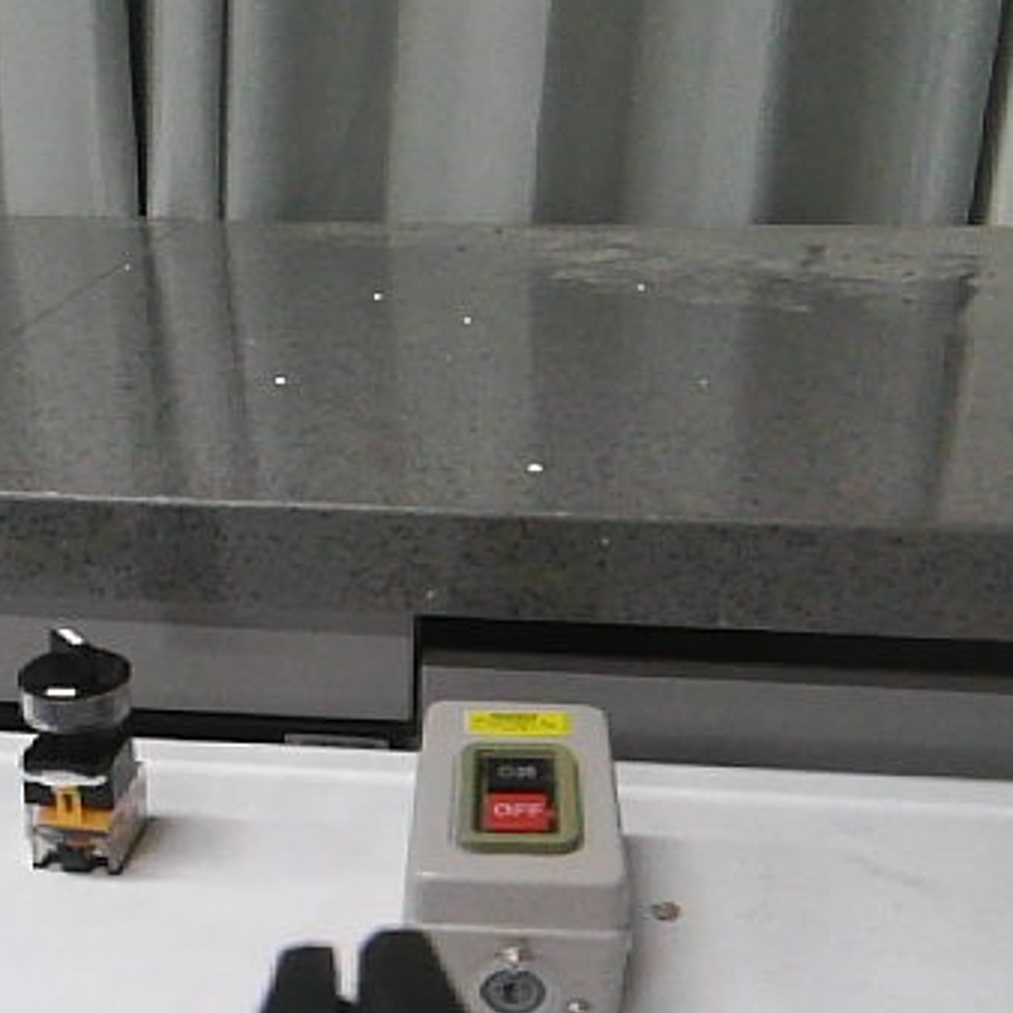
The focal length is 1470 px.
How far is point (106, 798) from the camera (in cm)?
45.7
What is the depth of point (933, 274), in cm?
88.3
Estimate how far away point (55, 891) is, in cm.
46.4
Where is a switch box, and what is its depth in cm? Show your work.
Location: (513, 876)
Opposite edges: (409, 866), (624, 866)
Apparent size = 624 - 409 = 215 px
Real size ≈ 5.6 cm
Distance from the camera = focal length * real size / apparent size = 1470 * 5.6 / 215 = 38.3 cm
